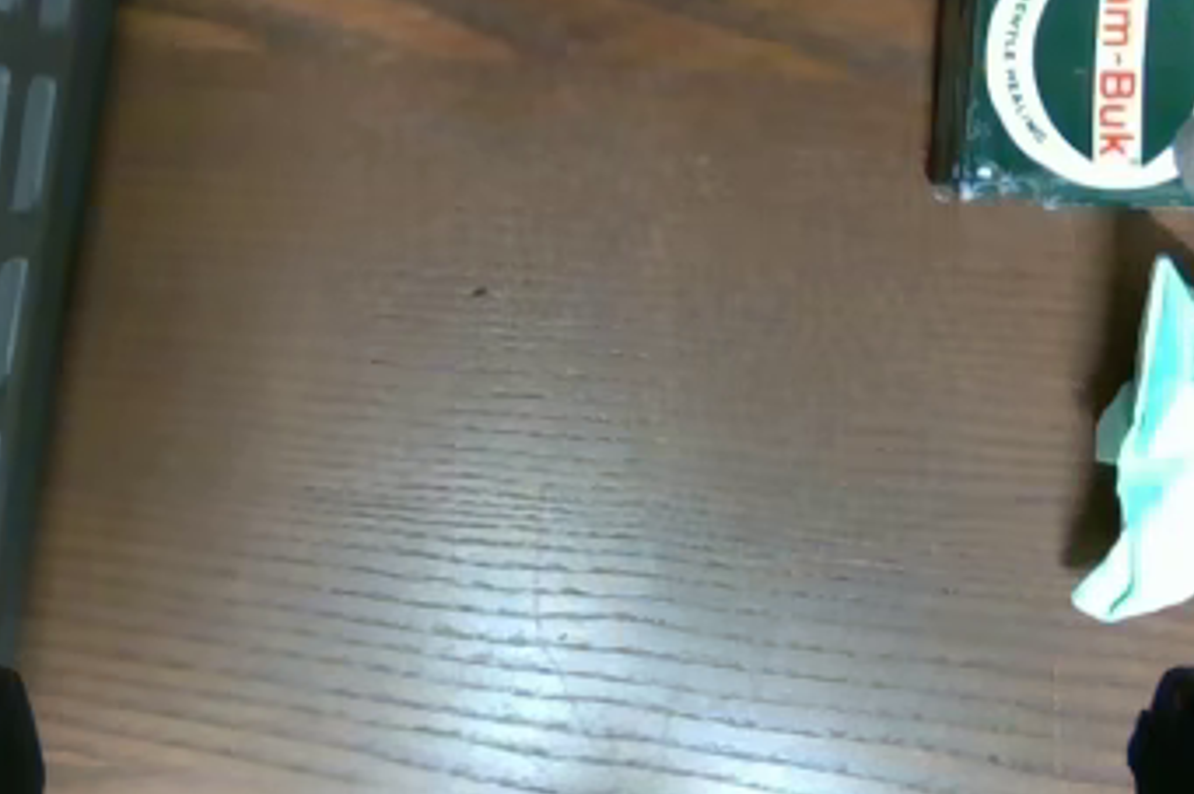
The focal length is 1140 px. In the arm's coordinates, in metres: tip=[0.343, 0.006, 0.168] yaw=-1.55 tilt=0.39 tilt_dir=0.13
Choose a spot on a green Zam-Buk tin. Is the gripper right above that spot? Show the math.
Green Zam-Buk tin: at (1108, 15)
Spot straight below the gripper: (602, 424)
Error right in the image ≈ 0.103 m
Error up in the image ≈ 0.090 m
Image right, in the arm's axes = (cos(yaw), sin(yaw)) = (cos(-1.55), sin(-1.55)) = (0.021, -1.000)
Image up, in the arm's axes = (-sin(yaw), cos(yaw)) = (1.000, 0.021)
Move = error right × image right + error up × image up = 0.103 × (0.021, -1.000) + 0.090 × (1.000, 0.021) = (0.092, -0.101) m
New position = tip + move = (0.343, 0.006) + (0.092, -0.101) = (0.435, -0.095) m
Distance to move = √(0.092² + (-0.101)²) = 0.137 m
Lined up (within 0.02 m)? 0.137 ≥ 0.02, so no
